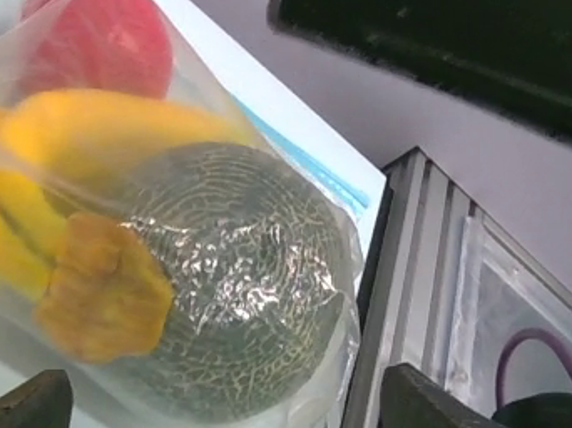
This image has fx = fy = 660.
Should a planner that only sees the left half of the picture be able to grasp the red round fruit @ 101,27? yes
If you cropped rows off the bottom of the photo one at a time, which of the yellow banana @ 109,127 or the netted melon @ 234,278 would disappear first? the netted melon
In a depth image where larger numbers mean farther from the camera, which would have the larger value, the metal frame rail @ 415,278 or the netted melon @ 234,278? the metal frame rail
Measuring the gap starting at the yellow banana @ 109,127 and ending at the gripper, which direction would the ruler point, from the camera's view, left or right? right
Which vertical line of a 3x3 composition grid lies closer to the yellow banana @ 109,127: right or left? left
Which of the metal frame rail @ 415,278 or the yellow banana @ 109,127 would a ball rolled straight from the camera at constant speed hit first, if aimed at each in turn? the yellow banana
